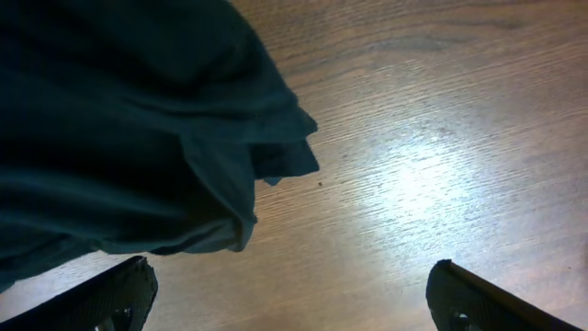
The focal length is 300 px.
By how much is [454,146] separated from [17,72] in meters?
0.288

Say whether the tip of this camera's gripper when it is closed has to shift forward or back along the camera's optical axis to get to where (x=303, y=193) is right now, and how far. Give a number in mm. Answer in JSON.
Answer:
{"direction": "forward", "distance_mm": 126}

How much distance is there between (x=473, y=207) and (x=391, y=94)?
124 mm

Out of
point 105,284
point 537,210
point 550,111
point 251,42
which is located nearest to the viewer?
point 105,284

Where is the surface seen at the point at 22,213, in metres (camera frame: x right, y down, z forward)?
(-0.180, 0.033, 0.198)

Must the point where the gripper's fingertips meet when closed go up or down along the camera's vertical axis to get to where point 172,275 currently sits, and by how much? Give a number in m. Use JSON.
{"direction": "down", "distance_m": 0.053}

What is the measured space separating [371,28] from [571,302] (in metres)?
0.349

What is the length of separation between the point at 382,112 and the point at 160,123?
0.147 meters

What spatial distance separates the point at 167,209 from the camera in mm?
209

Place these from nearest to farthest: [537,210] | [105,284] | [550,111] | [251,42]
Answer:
1. [105,284]
2. [251,42]
3. [550,111]
4. [537,210]

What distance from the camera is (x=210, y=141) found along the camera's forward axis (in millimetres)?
196

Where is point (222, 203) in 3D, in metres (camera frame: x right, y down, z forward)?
(-0.048, 0.027, 0.208)

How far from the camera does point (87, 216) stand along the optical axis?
0.674 ft

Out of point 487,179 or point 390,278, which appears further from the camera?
point 390,278

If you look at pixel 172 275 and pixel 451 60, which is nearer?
pixel 451 60

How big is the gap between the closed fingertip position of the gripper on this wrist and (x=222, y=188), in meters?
0.121

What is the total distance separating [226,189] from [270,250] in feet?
0.214

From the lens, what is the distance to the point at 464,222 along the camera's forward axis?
248 mm

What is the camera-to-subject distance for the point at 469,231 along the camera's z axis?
0.252 metres

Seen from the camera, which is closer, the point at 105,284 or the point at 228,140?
the point at 105,284

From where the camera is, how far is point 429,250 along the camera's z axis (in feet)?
0.836

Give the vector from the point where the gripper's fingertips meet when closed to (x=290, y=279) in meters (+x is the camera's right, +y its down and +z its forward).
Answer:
(0.000, 0.061, 0.154)

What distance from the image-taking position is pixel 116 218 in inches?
8.18

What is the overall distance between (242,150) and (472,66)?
0.166 m

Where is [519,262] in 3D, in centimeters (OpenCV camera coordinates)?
(21.1, 9.1, 27.3)

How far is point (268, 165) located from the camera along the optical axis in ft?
0.686

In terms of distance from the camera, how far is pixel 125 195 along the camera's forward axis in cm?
20.2
